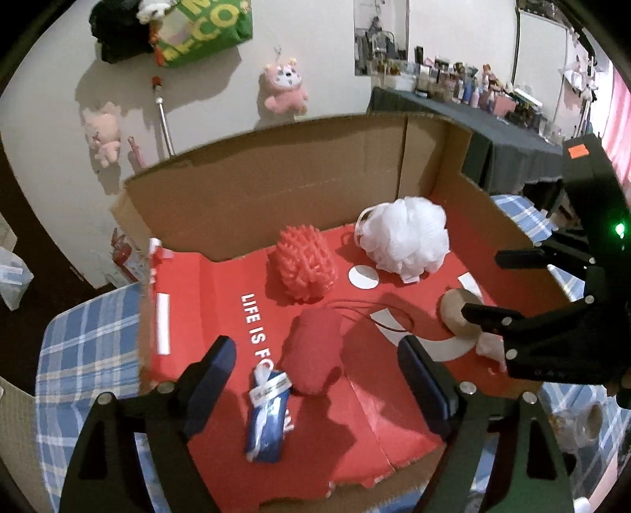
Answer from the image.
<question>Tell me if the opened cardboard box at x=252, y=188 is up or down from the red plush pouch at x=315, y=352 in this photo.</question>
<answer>up</answer>
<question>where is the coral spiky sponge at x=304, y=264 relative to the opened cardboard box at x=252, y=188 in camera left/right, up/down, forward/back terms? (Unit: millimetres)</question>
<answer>right by 51; down by 74; back by 22</answer>
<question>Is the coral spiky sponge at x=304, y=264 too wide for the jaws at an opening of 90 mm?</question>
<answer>Nope</answer>
